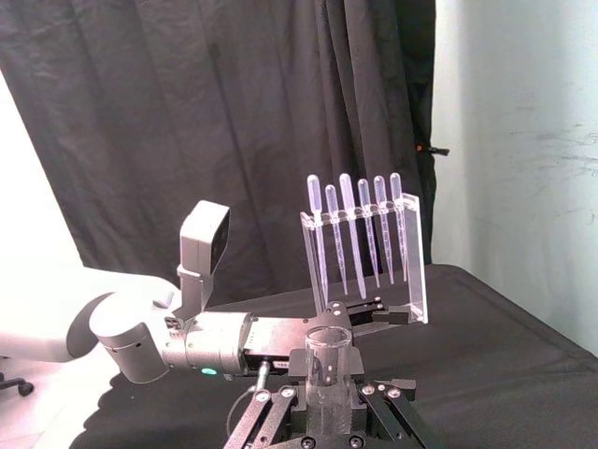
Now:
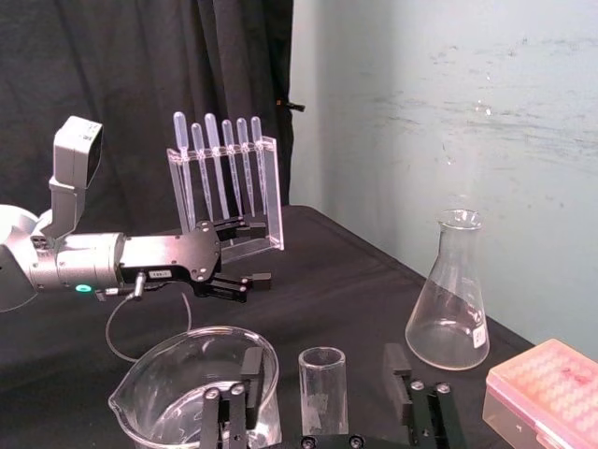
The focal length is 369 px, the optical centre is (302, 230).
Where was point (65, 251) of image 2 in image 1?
[194, 331]
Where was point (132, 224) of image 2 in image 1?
[272, 275]
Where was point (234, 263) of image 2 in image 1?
[370, 335]
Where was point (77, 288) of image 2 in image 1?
[203, 371]
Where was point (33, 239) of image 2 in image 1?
[166, 320]
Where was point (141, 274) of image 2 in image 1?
[265, 363]
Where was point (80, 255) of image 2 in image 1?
[207, 338]
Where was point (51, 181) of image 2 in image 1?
[180, 270]
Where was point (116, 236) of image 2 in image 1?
[243, 316]
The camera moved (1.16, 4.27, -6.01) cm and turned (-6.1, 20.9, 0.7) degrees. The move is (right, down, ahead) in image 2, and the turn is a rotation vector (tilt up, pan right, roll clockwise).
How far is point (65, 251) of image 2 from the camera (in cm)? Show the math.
Match in image 1: (194, 331)
Lens distortion: small
Corrected for the turn = (194, 331) rotated by (6.1, -20.9, -0.7) degrees = (29, 308)
Parallax in y = 308 - 251 = 57 px
Pixels from centre = 308 - 230 = 78 px
Depth = (focal length * move down - pixels from centre * move ahead) / parallax = (369 * 4.27 - 78 * (-6.01)) / 57 = (1575.63 - (-468.78)) / 57 = 2044.41 / 57 = 35.9 cm
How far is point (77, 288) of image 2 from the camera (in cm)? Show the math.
Match in image 1: (203, 371)
Lens distortion: small
Corrected for the turn = (203, 371) rotated by (6.1, -20.9, -0.7) degrees = (44, 351)
Parallax in y = 351 - 288 = 63 px
Pixels from centre = 351 - 230 = 121 px
Depth = (focal length * move down - pixels from centre * move ahead) / parallax = (369 * 4.27 - 121 * (-6.01)) / 63 = (1575.63 - (-727.21)) / 63 = 2302.84 / 63 = 36.6 cm
